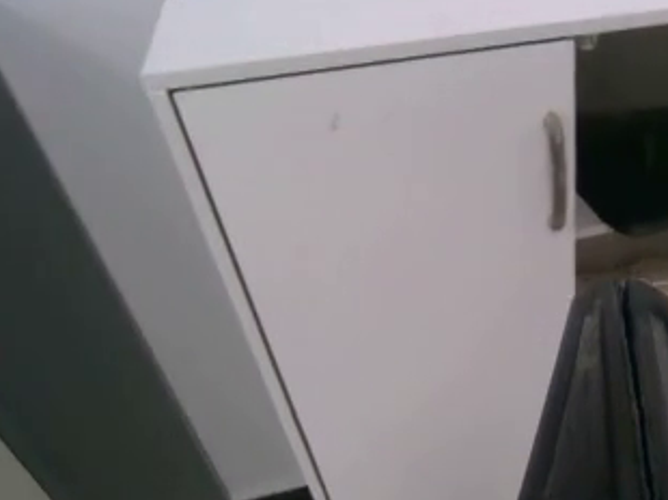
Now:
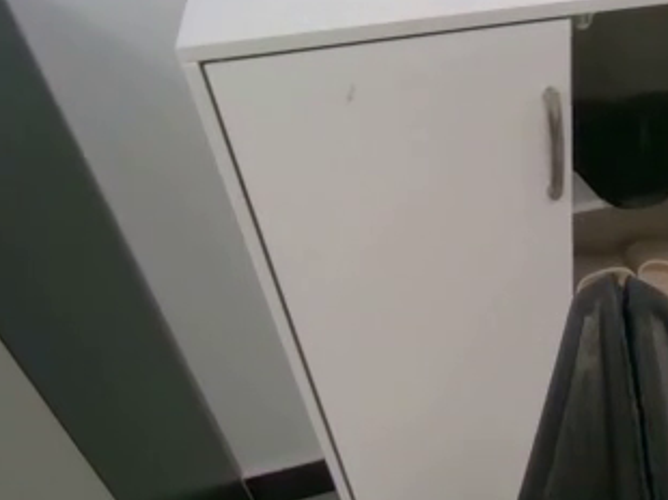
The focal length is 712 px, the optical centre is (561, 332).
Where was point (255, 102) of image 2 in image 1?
[231, 131]
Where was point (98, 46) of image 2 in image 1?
[71, 61]
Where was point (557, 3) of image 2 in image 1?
[559, 23]
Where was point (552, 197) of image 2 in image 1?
[554, 227]
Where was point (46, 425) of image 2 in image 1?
[11, 471]
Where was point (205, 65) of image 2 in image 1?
[175, 93]
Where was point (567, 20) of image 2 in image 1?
[570, 41]
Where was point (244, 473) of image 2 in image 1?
[233, 498]
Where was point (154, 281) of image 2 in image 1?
[135, 304]
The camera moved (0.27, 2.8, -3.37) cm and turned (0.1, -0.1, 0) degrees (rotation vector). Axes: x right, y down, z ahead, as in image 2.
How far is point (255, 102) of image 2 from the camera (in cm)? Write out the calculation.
In image 1: (231, 131)
Lens distortion: small
Corrected for the turn = (231, 131) rotated by (-0.1, 0.1, 0) degrees = (233, 133)
Disparity in y = 133 - 102 = 31 px
Pixels from centre = 133 - 332 = -199 px
Depth = (focal length × move down - pixels from centre × move ahead) / disparity = (712 × 2.8 - (-199) × (-3.37)) / 31 = (1993.6 - 670.63) / 31 = 1322.97 / 31 = 42.7 cm
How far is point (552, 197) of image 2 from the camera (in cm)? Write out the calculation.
In image 1: (554, 227)
Lens distortion: small
Corrected for the turn = (554, 227) rotated by (-0.1, 0.1, 0) degrees = (555, 228)
Disparity in y = 228 - 197 = 31 px
Pixels from centre = 228 - 332 = -104 px
Depth = (focal length × move down - pixels from centre × move ahead) / disparity = (712 × 2.8 - (-104) × (-3.37)) / 31 = (1993.6 - 350.48) / 31 = 1643.12 / 31 = 53.0 cm
